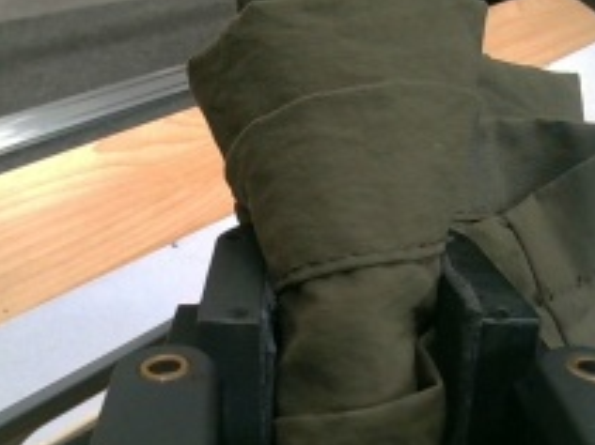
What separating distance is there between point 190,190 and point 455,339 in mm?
320

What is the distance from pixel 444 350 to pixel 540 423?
1.8 cm

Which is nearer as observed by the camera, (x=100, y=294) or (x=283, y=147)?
(x=283, y=147)

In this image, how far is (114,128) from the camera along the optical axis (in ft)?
4.46

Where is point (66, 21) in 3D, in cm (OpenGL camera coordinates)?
(-58.0, 50.2, -154.4)

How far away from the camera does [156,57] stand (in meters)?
1.54

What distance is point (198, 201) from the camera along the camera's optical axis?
0.38 metres

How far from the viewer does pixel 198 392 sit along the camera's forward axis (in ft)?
0.23

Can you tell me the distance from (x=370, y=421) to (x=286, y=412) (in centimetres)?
1.3

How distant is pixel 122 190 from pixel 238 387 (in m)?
0.31

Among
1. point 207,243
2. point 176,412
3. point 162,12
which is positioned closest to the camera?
point 176,412

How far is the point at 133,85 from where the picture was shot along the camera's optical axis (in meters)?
1.45

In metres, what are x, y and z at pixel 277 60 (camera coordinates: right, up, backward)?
(-0.003, 0.023, -0.090)

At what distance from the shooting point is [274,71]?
0.295 ft

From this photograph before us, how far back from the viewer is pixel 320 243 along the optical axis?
0.09m

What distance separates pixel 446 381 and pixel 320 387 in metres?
0.02

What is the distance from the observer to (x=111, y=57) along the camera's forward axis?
4.923ft

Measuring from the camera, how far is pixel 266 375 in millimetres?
82

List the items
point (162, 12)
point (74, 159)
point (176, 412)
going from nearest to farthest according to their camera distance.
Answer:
1. point (176, 412)
2. point (74, 159)
3. point (162, 12)

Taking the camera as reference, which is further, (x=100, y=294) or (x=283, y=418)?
(x=100, y=294)

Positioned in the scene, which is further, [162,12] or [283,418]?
[162,12]

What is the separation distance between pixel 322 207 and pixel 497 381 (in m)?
0.03

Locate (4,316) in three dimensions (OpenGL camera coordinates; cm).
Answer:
(-14.7, -4.7, -29.9)
